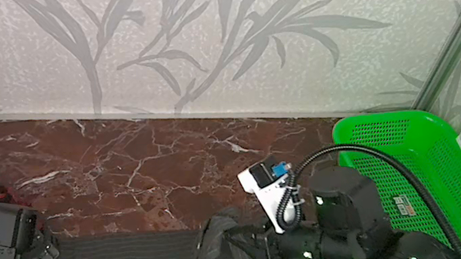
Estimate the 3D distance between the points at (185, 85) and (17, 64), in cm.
40.7
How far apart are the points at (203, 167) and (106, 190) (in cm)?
22.9
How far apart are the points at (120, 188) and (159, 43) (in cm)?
34.1
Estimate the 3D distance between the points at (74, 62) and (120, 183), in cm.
30.8
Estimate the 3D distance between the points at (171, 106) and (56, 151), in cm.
31.3
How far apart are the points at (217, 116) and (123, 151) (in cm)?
26.7
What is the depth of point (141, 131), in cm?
122.8
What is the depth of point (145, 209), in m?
1.08
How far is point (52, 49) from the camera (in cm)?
113.6
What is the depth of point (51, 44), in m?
1.13
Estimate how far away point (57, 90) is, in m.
1.23
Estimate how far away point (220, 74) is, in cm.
120.4
